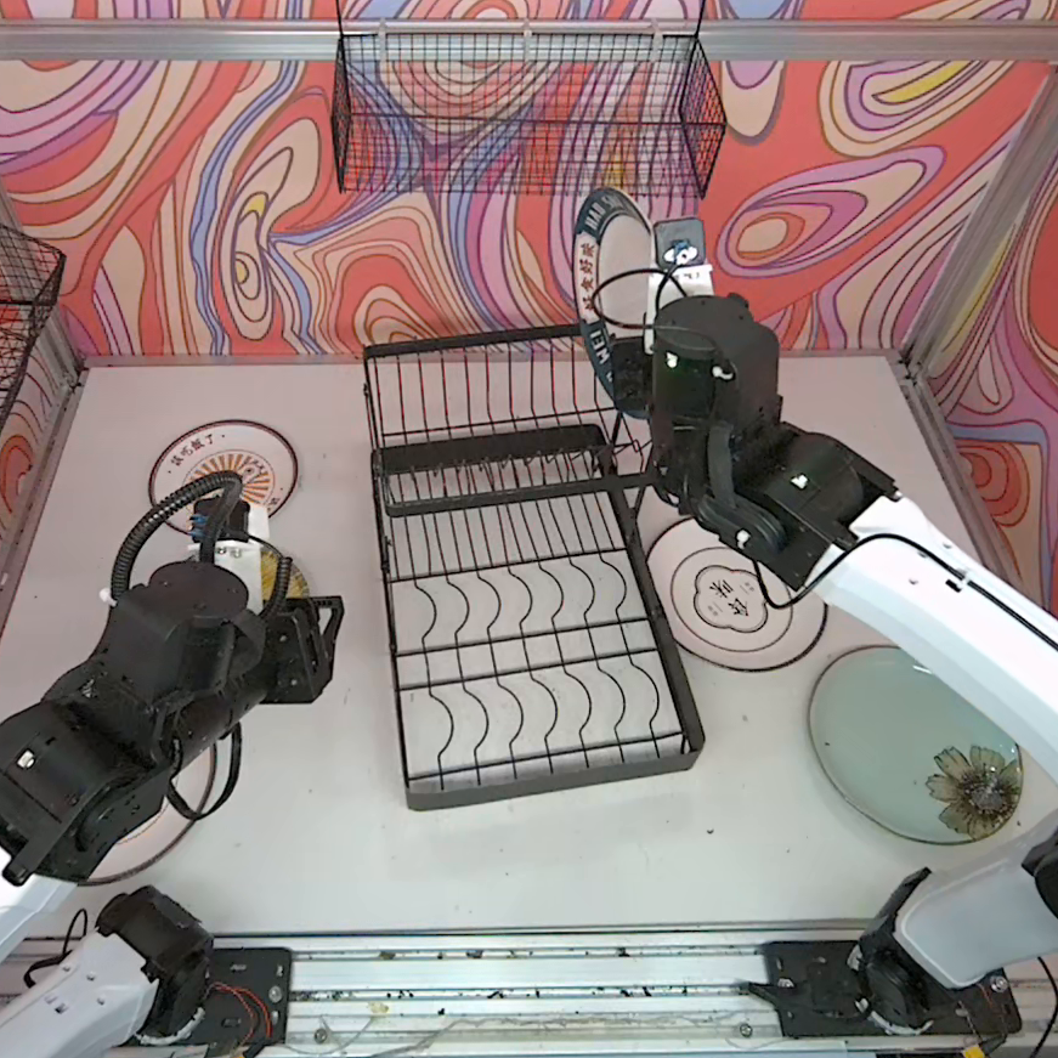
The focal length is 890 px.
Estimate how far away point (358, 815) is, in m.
0.865
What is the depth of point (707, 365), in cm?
50.6
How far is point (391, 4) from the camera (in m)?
0.909
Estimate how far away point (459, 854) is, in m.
0.824
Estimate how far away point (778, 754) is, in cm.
88.2
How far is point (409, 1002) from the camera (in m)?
0.763
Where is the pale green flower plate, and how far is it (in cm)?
(927, 769), 86.0 cm
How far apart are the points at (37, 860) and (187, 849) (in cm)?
43.0
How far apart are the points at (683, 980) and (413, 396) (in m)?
0.577
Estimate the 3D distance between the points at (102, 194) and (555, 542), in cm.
68.1
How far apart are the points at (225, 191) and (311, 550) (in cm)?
44.5
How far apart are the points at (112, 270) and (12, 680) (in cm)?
51.7
